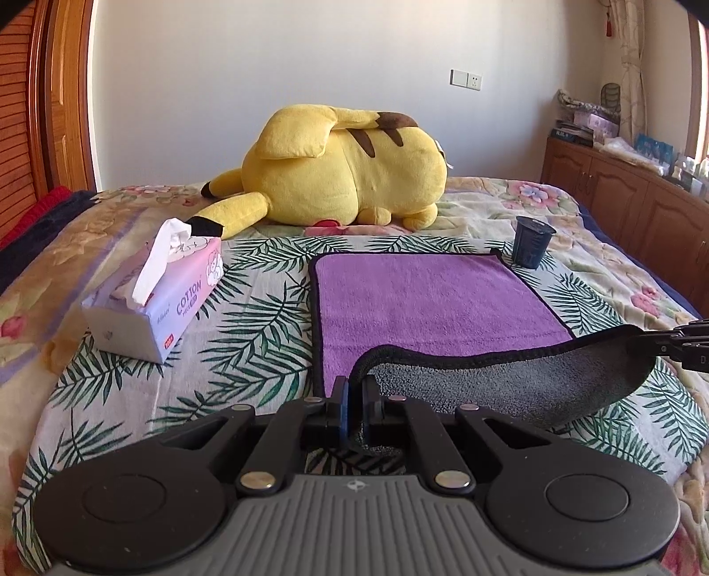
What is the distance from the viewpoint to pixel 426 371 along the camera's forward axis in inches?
6.94

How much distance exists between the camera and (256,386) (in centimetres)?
23.2

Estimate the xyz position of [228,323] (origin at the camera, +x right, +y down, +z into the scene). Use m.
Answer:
(-0.124, 0.016, 0.300)

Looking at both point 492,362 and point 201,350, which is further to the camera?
point 201,350

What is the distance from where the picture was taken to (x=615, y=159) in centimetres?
104.3

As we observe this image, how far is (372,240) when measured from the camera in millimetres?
477

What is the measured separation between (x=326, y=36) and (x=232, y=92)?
19.73 inches

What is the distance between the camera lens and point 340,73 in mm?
1223

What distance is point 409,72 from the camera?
1.25 meters

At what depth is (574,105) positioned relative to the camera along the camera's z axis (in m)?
1.24

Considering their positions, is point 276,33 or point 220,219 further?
point 276,33

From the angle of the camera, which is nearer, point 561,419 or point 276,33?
point 561,419

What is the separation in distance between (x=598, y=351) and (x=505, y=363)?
0.09 meters

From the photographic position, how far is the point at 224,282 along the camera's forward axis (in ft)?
1.18

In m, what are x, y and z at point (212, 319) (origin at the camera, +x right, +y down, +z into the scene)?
(-0.143, 0.012, 0.302)

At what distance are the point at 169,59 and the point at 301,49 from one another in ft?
2.08

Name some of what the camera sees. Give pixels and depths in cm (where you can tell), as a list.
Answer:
- plush [349, 163]: 53.5 cm
- wall [265, 66]: 114.7 cm
- towel [443, 305]: 34.5 cm
- curtain [629, 66]
- socket [476, 83]: 129.5 cm
- bed [553, 204]: 83.1 cm

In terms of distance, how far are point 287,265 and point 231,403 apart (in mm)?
223
